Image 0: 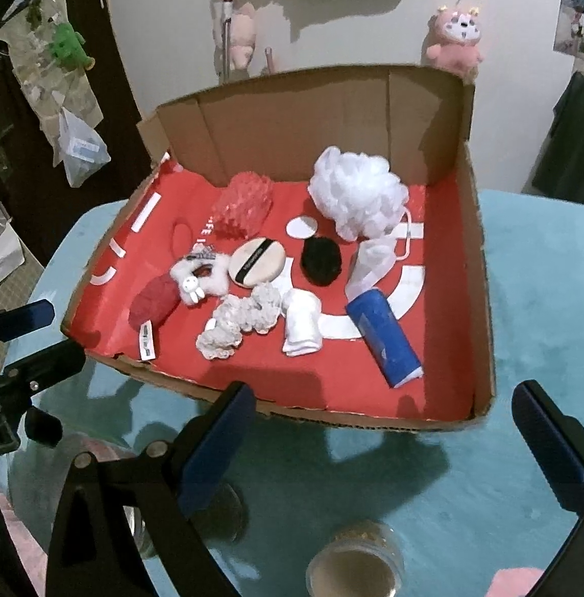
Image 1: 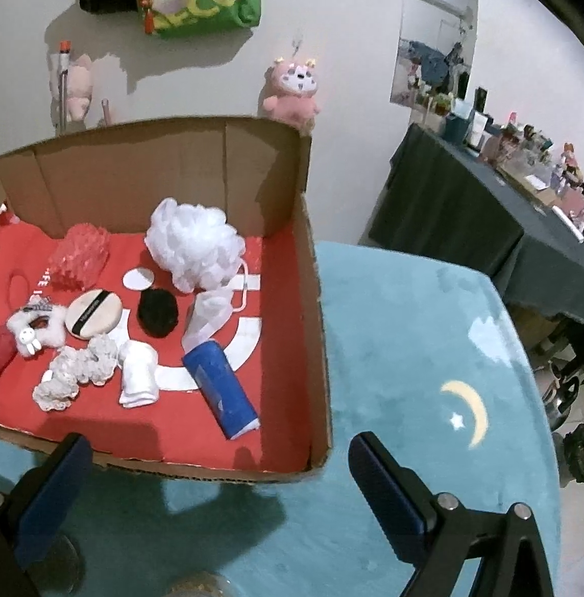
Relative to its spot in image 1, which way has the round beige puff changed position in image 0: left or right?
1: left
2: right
2
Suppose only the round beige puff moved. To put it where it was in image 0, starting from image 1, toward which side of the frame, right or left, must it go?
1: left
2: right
2
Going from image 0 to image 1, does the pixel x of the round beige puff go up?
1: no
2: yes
1
